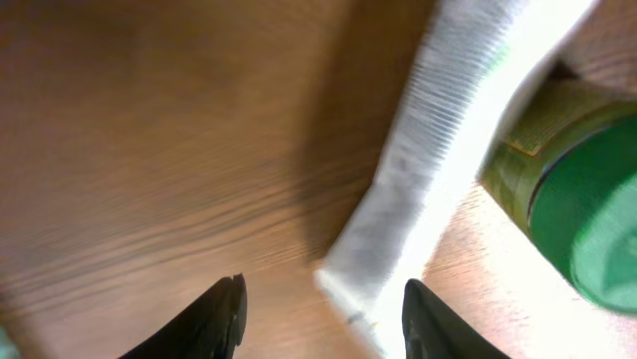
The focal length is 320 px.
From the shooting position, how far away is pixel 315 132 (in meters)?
0.17

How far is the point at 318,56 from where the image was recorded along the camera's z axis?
6.08 inches

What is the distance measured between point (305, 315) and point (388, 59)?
181 mm

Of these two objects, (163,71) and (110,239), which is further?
(110,239)

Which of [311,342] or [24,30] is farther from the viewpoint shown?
[311,342]

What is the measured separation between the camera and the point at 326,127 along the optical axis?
6.69 inches

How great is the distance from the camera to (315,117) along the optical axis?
168 mm

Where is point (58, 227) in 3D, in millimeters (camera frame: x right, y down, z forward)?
(-168, 32, 209)

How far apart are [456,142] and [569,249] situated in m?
0.08

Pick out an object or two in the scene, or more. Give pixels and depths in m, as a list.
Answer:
- white packet [418, 189]: 0.184 m

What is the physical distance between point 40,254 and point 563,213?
0.972 feet

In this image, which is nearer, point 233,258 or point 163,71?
point 163,71

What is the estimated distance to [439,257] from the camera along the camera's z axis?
205mm

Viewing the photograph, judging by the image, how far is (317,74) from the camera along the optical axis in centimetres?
15.8

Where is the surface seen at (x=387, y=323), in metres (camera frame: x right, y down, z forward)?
(0.052, 0.106, 0.234)

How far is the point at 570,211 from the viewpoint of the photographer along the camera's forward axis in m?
0.10

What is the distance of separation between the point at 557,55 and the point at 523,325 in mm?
186

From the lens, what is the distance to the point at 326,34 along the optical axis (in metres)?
0.15
